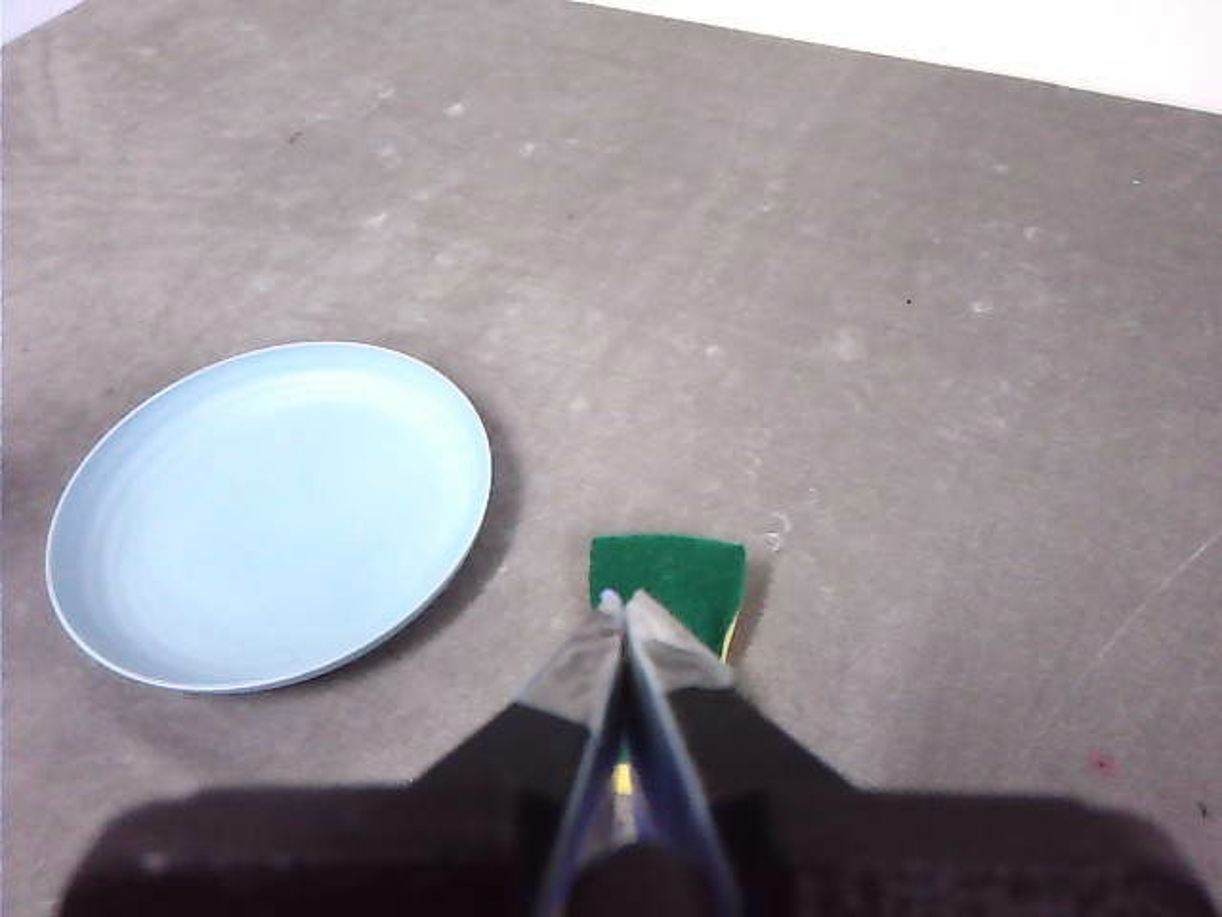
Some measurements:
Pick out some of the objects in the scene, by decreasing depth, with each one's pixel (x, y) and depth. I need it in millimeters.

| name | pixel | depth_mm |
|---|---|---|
| light blue plate | [266, 518] | 422 |
| green sponge | [701, 581] | 358 |

